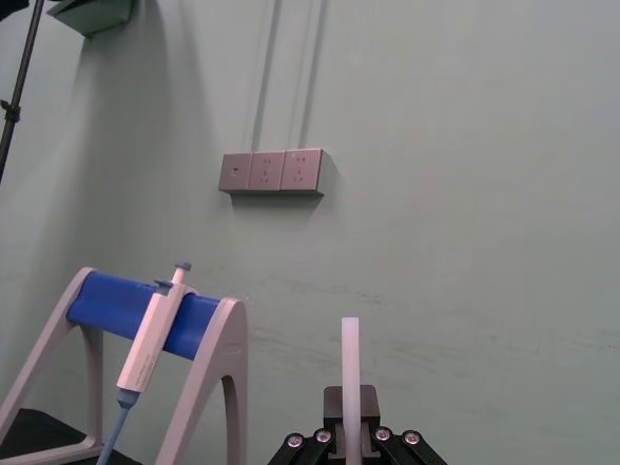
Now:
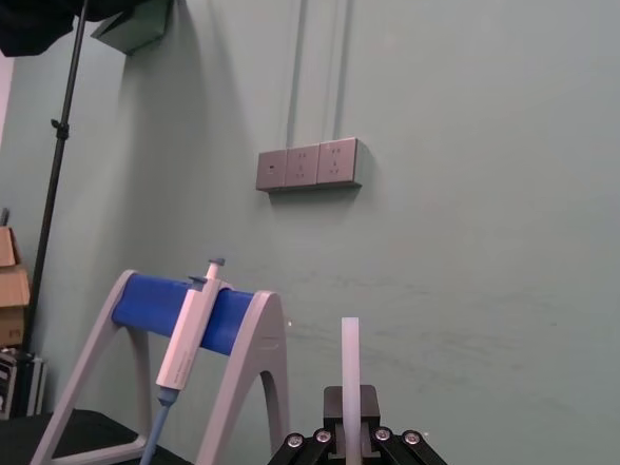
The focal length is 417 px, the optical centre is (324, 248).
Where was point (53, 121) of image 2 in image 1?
[2, 102]
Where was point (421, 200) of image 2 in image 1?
[379, 214]
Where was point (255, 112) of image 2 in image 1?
[221, 112]
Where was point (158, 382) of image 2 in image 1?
[119, 384]
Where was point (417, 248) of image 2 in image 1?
[373, 259]
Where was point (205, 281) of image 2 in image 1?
[170, 285]
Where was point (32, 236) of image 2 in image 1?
out of view
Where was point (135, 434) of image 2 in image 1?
[83, 435]
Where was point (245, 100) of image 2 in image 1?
[211, 99]
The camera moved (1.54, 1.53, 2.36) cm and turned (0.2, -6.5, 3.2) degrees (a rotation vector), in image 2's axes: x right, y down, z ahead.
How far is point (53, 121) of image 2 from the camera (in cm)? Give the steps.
Match in image 1: (2, 102)
Lens distortion: small
Without the rotation = (2, 102) rotated by (-0.2, 6.5, -3.2) degrees = (65, 130)
Disparity in x = 65 - 53 = 12 px
Pixels from centre = 65 - 324 = -259 px
Depth = (focal length · move right - pixels from centre · move ahead) / disparity = (417 · 1.54 - (-259) · 2.36) / 12 = (642.18 - (-611.24)) / 12 = 1253.42 / 12 = 104.5 cm
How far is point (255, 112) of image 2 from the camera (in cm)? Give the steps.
Match in image 1: (221, 112)
Lens distortion: small
Without the rotation = (221, 112) rotated by (-0.2, 6.5, -3.2) degrees = (263, 121)
Disparity in y = 121 - 112 = 9 px, too small to triangulate
Depth by eye ≈ 104.4 cm
